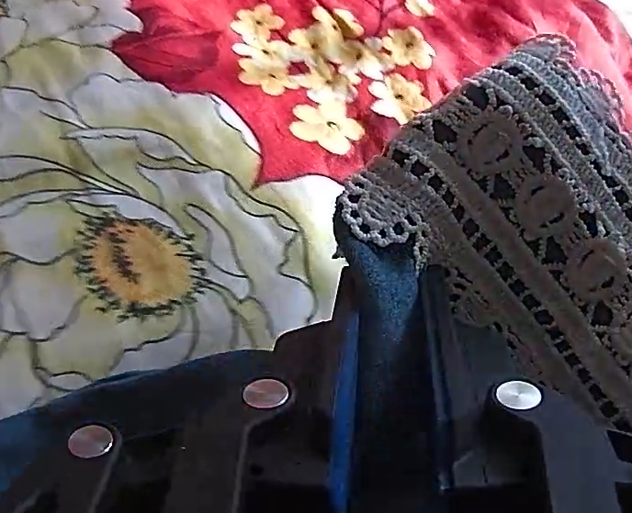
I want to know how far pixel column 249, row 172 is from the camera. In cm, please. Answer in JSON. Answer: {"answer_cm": 21.0}
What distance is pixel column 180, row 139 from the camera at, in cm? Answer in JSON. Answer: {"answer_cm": 21.0}
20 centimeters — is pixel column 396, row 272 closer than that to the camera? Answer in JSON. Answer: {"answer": true}
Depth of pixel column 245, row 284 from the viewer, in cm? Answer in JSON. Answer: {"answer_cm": 18.5}
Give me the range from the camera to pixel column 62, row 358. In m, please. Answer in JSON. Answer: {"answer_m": 0.157}
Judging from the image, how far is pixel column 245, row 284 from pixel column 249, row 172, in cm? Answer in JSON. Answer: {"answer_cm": 4.8}
